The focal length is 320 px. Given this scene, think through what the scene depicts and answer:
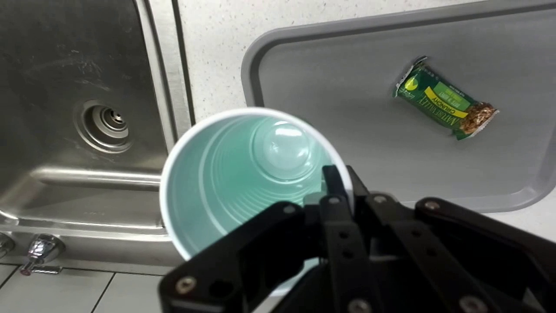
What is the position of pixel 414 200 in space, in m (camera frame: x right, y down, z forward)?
(0.207, 0.067, 0.492)

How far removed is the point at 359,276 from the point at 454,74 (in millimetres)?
379

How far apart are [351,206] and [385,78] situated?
11.63 inches

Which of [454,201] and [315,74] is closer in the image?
[315,74]

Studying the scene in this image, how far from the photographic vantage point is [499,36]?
355 mm

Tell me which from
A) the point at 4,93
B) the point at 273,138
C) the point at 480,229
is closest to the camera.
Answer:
the point at 480,229

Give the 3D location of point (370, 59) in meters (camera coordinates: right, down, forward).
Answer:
(0.108, -0.116, 0.379)

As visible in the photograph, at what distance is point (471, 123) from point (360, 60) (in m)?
0.160

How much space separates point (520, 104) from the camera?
39.7 centimetres

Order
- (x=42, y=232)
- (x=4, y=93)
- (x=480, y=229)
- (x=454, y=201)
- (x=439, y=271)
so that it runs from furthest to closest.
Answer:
(x=42, y=232), (x=4, y=93), (x=454, y=201), (x=480, y=229), (x=439, y=271)

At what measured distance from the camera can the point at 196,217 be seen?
0.618 ft

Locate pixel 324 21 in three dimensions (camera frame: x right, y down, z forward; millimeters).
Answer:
(50, -154, 364)

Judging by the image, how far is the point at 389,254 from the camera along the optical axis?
0.104 meters

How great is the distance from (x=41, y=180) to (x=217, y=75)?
19.69 inches

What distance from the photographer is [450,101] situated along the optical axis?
38.6cm

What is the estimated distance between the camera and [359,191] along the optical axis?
0.138m

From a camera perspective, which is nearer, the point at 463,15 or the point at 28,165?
the point at 463,15

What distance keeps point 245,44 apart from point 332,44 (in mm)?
104

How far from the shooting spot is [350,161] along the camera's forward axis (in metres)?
0.463

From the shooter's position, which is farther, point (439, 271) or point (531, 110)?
point (531, 110)

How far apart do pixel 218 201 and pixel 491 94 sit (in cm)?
36.7

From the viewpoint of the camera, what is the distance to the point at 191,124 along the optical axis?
448 mm

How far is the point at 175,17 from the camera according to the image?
372 mm
